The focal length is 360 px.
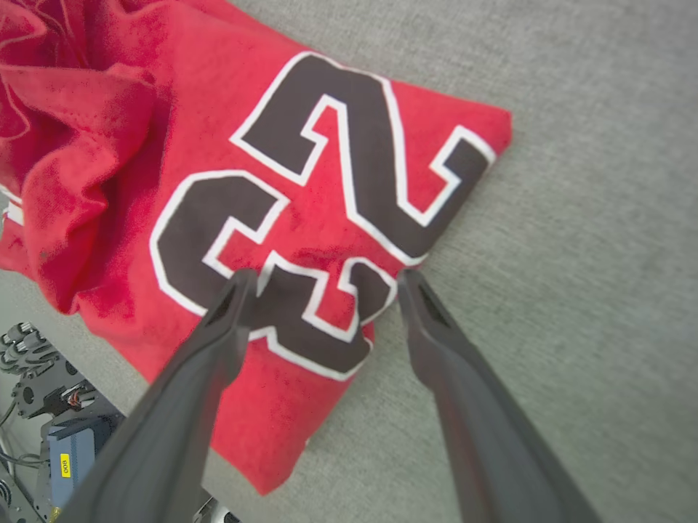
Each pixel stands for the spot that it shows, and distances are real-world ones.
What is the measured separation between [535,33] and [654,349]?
10.9cm

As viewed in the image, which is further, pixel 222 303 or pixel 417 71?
pixel 417 71

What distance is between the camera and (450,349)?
0.259 ft

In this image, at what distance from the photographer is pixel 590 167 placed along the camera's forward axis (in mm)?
116

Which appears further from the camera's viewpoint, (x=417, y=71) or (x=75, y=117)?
(x=417, y=71)

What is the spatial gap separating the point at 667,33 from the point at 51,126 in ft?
0.695

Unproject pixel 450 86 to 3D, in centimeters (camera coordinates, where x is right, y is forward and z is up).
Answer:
(3.6, 12.6, 6.2)

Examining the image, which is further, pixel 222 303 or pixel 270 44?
pixel 270 44

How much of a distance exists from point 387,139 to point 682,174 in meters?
0.091

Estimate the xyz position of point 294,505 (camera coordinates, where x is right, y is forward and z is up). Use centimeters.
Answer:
(-2.5, 15.8, -11.1)

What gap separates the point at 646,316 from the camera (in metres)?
0.114

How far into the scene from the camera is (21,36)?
0.116m

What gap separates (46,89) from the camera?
4.13 inches

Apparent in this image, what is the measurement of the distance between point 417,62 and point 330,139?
0.171 feet

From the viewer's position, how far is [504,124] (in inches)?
4.07

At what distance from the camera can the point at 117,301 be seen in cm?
12.0

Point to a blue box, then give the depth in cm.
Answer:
(78, 451), 42.5 cm

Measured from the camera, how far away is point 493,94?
0.123 m
